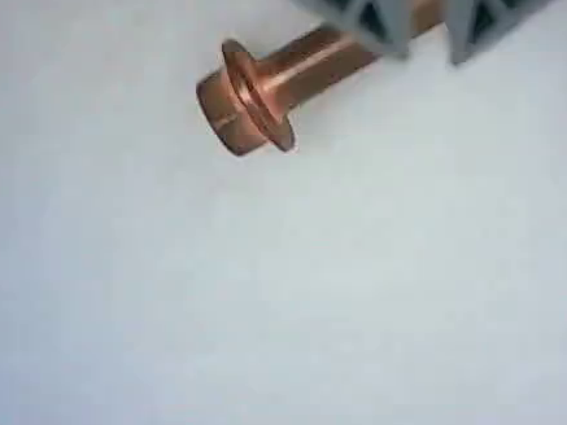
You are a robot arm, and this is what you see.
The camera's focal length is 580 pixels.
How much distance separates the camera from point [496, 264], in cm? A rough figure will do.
21 centimeters
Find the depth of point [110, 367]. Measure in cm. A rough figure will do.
20 centimeters
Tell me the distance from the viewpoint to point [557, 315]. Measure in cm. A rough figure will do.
20 centimeters
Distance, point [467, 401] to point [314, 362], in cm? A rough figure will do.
5 centimeters
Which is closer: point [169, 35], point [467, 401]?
point [467, 401]
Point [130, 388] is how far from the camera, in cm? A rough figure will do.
20 centimeters
